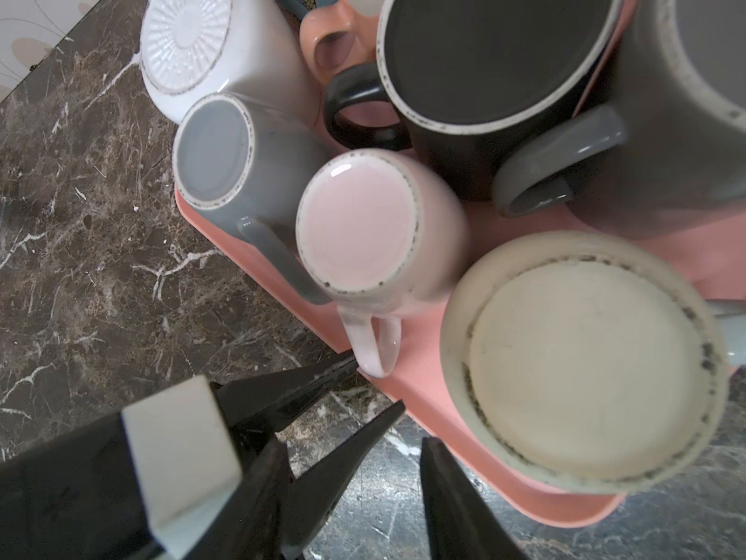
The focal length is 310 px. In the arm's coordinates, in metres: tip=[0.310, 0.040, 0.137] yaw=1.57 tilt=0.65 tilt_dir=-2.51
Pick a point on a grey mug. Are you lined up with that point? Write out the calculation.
Grey mug: pixel (248, 156)
Going straight down, the gripper lands at: (427, 365)
Error right in the image ≈ -0.059 m
Error up in the image ≈ 0.102 m
Image right, in the arm's axes = (cos(yaw), sin(yaw)) = (cos(1.57), sin(1.57)) = (0.001, 1.000)
Image up, in the arm's axes = (-sin(yaw), cos(yaw)) = (-1.000, 0.001)
Move = error right * image right + error up * image up = -0.059 * (0.001, 1.000) + 0.102 * (-1.000, 0.001) = (-0.102, -0.059) m
Goal = tip + move = (0.310, 0.040) + (-0.102, -0.059) = (0.208, -0.019) m
Length of the move = sqrt((-0.102)^2 + (-0.059)^2) = 0.118 m
Lined up (within 0.02 m)? 0.118 >= 0.02, so no
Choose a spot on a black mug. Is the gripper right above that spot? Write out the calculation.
Black mug: pixel (481, 71)
Going straight down, the gripper lands at: (427, 365)
Error right in the image ≈ 0.037 m
Error up in the image ≈ 0.118 m
Image right, in the arm's axes = (cos(yaw), sin(yaw)) = (cos(1.57), sin(1.57)) = (0.001, 1.000)
Image up, in the arm's axes = (-sin(yaw), cos(yaw)) = (-1.000, 0.001)
Move = error right * image right + error up * image up = 0.037 * (0.001, 1.000) + 0.118 * (-1.000, 0.001) = (-0.118, 0.037) m
Goal = tip + move = (0.310, 0.040) + (-0.118, 0.037) = (0.192, 0.077) m
Length of the move = sqrt((-0.118)^2 + 0.037^2) = 0.124 m
Lined up (within 0.02 m)? 0.124 >= 0.02, so no
